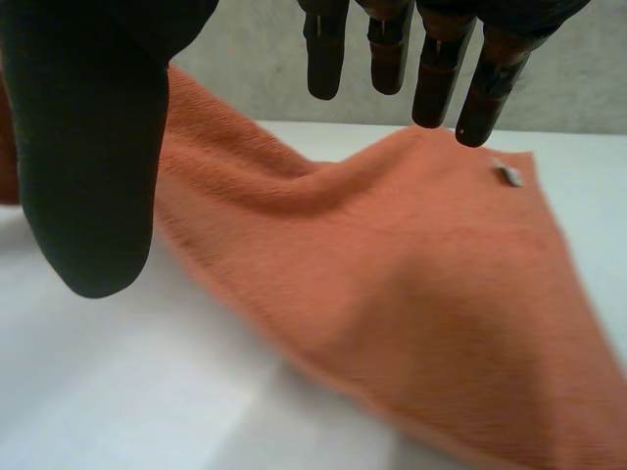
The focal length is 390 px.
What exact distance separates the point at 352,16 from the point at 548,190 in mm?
438

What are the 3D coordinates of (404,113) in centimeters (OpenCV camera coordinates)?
(16.5, -20.8, 67.6)

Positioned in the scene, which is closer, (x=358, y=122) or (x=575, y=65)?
(x=575, y=65)

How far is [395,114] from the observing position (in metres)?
0.683

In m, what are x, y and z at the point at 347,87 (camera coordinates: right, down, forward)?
(0.068, -0.263, 0.702)

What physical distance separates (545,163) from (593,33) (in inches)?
8.38

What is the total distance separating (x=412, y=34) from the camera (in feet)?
2.018

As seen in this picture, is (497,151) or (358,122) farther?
(358,122)

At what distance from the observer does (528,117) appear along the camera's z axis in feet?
1.943

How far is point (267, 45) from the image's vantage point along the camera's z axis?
2.414 feet

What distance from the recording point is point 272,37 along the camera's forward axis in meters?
0.724

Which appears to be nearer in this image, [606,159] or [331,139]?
[606,159]

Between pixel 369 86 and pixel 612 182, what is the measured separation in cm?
40.9

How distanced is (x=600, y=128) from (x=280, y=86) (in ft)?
1.771

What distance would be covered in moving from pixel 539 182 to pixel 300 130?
41.7cm

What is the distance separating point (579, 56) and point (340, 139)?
0.353 meters

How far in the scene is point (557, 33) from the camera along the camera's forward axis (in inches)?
20.92

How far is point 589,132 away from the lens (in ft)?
1.847

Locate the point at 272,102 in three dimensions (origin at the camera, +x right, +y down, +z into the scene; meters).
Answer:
(-0.076, -0.264, 0.785)

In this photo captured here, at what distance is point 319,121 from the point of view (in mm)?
754

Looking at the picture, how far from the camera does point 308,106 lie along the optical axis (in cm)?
75.3
